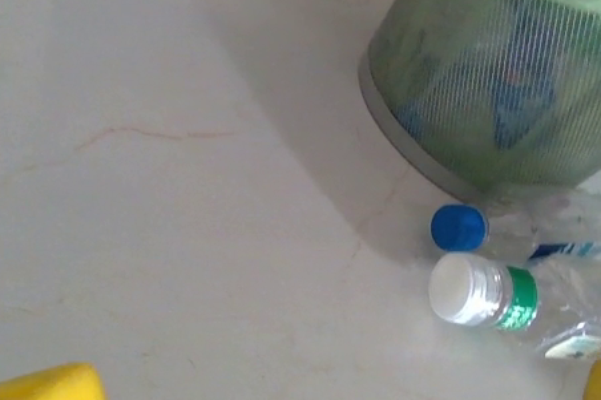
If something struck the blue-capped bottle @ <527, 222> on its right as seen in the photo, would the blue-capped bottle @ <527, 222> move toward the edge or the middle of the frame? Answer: the middle
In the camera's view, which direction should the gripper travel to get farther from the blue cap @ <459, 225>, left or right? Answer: left
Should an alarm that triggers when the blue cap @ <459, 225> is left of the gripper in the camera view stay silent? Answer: yes
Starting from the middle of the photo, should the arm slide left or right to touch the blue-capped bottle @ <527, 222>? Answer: right
